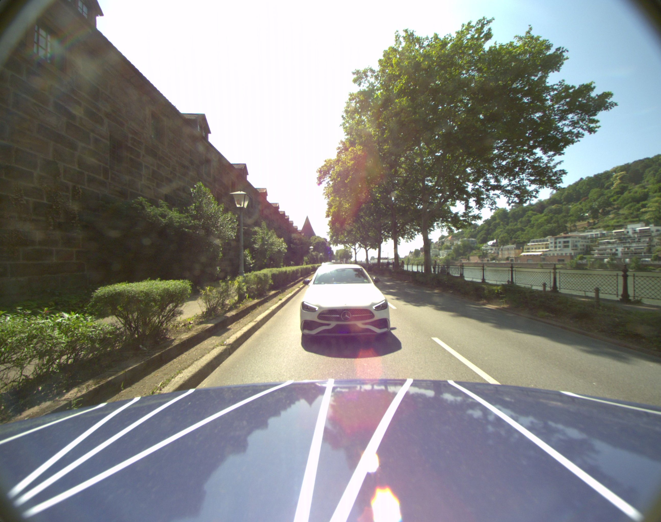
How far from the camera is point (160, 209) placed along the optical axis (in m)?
10.6

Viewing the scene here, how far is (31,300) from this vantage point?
17.2ft

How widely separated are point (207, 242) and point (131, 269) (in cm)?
356

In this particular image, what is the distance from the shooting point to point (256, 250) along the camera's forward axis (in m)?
18.7

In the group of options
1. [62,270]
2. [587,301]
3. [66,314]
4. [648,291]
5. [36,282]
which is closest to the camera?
[66,314]

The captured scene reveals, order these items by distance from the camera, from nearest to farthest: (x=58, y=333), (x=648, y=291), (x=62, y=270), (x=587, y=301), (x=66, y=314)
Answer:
1. (x=58, y=333)
2. (x=66, y=314)
3. (x=62, y=270)
4. (x=648, y=291)
5. (x=587, y=301)

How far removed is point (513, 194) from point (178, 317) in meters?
23.2

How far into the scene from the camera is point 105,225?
733cm

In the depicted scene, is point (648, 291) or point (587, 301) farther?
point (587, 301)

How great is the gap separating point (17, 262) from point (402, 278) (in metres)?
20.0

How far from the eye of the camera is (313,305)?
452cm

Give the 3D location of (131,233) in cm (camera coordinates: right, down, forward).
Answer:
(-651, -97, 755)

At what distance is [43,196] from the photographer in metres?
6.26

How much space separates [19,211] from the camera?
228 inches

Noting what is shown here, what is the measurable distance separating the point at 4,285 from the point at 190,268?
4.74m

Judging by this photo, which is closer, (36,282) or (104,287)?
(36,282)

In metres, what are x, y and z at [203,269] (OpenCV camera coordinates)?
(-6.14, 0.29, 11.08)

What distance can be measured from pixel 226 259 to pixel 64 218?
10647 mm

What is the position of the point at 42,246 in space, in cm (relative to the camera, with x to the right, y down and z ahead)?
(-778, -47, 624)

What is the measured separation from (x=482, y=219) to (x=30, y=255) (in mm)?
31892

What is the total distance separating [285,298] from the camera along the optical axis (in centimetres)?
953

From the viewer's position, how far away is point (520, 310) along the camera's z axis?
728 cm

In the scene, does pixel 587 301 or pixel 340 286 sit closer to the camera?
pixel 340 286
